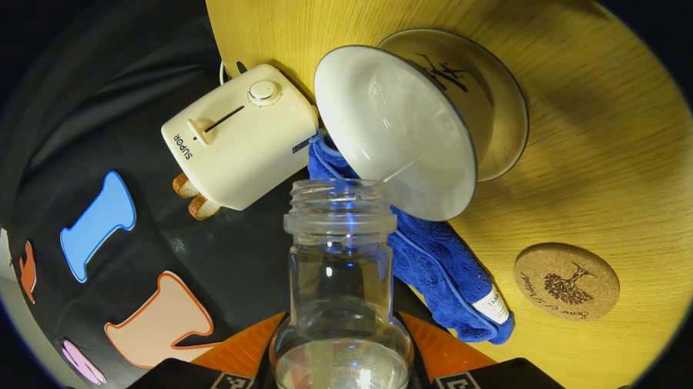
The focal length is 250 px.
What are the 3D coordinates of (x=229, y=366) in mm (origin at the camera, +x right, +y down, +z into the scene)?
(-46, 74, 64)

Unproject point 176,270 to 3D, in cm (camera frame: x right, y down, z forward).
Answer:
(-33.7, 16.2, 38.0)

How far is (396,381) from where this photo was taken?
0.210ft

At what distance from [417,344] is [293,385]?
5.6 cm

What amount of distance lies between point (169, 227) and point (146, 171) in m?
0.161

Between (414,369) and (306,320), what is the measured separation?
4.8cm

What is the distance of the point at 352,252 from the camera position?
0.274 feet

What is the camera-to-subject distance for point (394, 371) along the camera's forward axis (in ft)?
0.218

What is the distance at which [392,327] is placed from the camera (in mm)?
83

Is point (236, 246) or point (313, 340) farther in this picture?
point (236, 246)

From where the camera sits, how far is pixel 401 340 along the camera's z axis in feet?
0.261

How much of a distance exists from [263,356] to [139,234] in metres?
0.513

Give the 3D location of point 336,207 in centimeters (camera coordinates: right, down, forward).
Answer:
(-0.3, 0.5, 8.6)

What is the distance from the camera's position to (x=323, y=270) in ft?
0.273

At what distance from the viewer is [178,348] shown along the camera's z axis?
0.307m

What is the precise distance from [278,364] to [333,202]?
76 millimetres

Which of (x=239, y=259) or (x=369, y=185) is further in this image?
(x=239, y=259)

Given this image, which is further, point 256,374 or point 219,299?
point 219,299

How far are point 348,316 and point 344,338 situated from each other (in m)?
0.010

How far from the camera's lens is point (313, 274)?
0.084 m

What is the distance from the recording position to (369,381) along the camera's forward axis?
6.2cm
